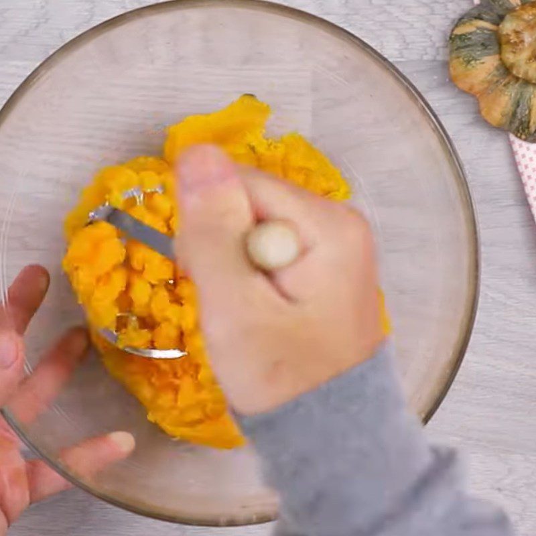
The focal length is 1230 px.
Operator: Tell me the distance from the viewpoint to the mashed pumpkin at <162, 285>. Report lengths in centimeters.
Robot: 63.1 cm
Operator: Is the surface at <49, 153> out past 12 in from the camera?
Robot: Yes
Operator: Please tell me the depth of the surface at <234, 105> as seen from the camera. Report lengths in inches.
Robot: 26.1 in
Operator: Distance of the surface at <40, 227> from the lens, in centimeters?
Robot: 65.6 cm
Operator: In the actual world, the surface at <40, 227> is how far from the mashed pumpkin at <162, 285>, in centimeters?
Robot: 7.8 cm
